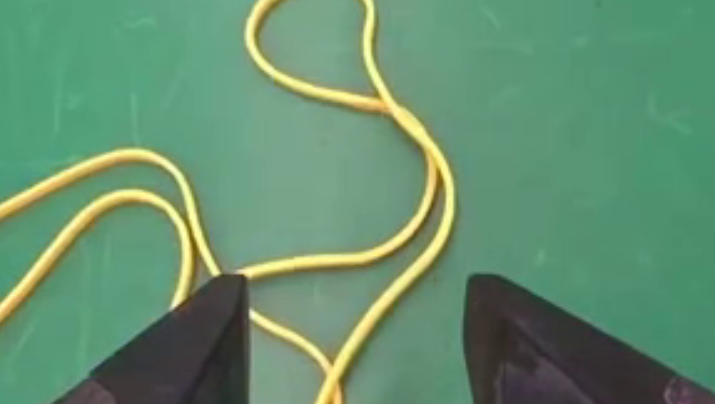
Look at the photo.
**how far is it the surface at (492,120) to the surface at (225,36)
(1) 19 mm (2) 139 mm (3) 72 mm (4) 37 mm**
(3)

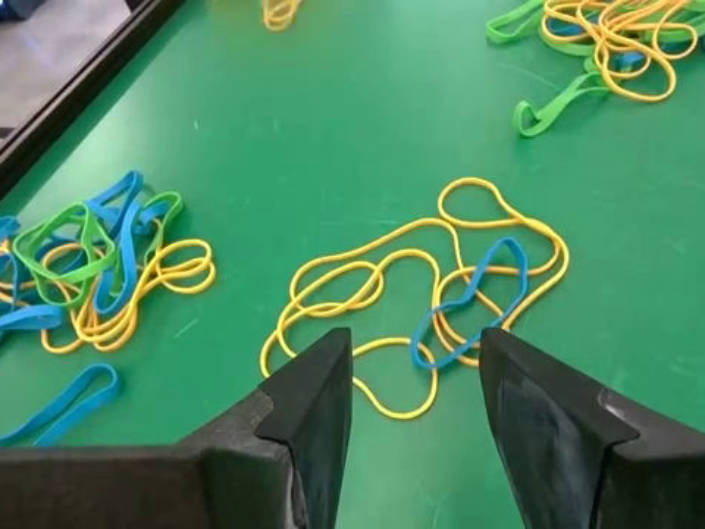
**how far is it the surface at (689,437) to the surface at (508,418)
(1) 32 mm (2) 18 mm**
(1)

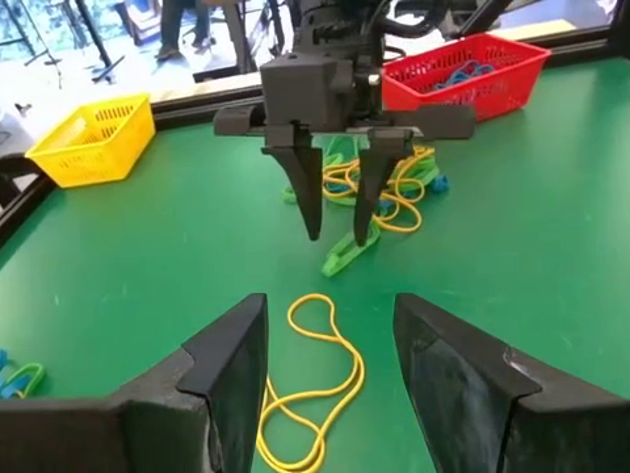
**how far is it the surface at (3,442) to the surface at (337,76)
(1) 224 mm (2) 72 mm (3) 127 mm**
(1)

